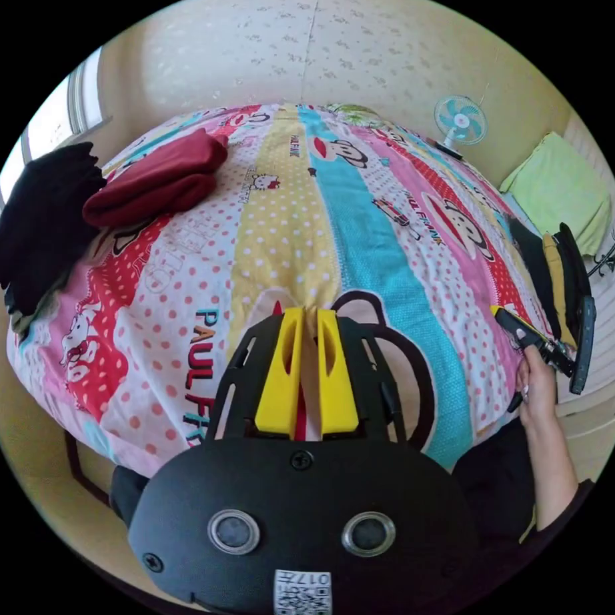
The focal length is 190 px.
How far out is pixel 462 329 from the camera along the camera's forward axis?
0.178 m

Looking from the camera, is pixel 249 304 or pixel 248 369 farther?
pixel 249 304

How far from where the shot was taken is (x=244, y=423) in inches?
2.30

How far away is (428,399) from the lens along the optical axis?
0.130 m

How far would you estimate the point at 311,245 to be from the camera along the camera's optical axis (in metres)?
0.209

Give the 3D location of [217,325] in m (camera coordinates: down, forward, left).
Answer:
(0.015, 0.151, 0.078)

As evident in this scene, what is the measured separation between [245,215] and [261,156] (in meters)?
0.228

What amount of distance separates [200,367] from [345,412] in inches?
4.84

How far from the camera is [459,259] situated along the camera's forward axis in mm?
253

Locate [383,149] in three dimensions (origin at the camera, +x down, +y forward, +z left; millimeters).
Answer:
(-538, 476, -254)

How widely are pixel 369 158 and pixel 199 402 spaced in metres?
0.619

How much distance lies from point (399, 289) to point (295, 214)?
0.529 feet

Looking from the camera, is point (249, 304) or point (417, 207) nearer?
point (249, 304)

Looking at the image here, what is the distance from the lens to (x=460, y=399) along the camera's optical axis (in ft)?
0.419

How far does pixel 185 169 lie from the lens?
192 millimetres

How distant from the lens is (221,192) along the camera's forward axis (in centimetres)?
24.2

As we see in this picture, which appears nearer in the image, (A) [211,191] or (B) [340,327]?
(B) [340,327]

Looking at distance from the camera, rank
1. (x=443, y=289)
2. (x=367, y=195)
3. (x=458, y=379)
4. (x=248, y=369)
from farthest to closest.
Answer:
(x=367, y=195), (x=443, y=289), (x=458, y=379), (x=248, y=369)

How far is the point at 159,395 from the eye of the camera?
0.115 meters

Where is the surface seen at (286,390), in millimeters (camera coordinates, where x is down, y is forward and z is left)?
(33, 71, 8)

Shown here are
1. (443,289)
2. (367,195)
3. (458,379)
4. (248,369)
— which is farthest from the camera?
(367,195)

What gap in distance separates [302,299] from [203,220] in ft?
0.563

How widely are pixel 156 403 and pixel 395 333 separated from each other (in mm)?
219
